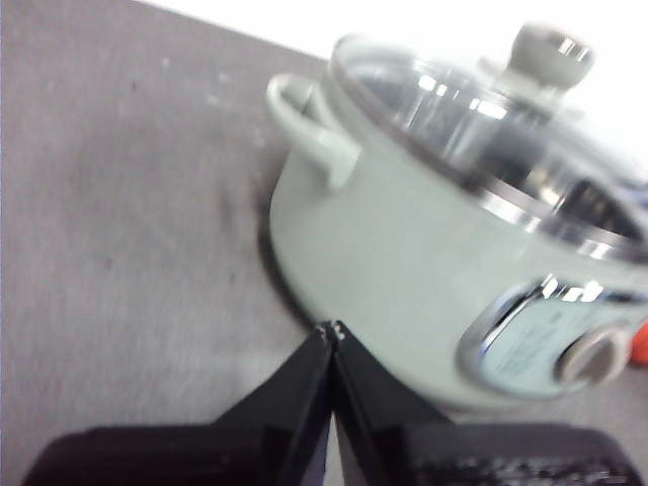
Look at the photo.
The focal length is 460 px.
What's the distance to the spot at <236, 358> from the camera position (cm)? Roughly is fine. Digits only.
25
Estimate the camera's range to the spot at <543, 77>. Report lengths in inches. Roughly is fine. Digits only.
10
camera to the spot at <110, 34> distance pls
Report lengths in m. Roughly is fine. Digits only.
0.53
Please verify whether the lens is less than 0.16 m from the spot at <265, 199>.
no
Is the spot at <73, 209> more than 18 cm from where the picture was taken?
yes
